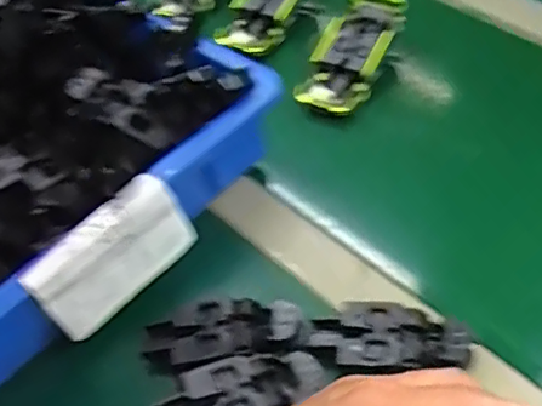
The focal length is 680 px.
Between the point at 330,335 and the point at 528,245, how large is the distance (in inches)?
14.02

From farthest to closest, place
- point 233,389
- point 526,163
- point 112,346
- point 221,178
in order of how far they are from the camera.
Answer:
1. point 526,163
2. point 221,178
3. point 112,346
4. point 233,389

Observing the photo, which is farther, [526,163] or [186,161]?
[526,163]

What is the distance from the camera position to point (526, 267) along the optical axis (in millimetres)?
698

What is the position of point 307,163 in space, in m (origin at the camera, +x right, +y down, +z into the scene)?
(0.031, -0.034, 0.570)

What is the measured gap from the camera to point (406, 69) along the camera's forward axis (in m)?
0.646

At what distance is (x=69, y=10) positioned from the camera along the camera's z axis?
49.5 cm

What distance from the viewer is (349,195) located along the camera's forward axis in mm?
622

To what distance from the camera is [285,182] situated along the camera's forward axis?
0.577 m

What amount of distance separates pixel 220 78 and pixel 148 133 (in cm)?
6.3

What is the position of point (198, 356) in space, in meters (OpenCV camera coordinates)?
(-0.044, 0.094, 0.424)

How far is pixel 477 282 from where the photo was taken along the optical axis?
2.315ft

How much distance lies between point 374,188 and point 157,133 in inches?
9.32

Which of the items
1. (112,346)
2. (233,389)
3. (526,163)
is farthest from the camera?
(526,163)

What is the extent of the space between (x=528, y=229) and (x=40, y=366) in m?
0.488

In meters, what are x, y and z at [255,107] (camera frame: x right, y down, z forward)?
(-0.011, -0.067, 0.480)

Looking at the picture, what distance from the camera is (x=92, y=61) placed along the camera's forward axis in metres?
0.505

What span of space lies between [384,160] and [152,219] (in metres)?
0.250

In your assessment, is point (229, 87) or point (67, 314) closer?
point (67, 314)

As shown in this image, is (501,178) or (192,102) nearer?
(192,102)

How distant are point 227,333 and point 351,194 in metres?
0.234

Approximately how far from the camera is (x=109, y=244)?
429 mm

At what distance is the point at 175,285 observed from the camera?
1.557 feet
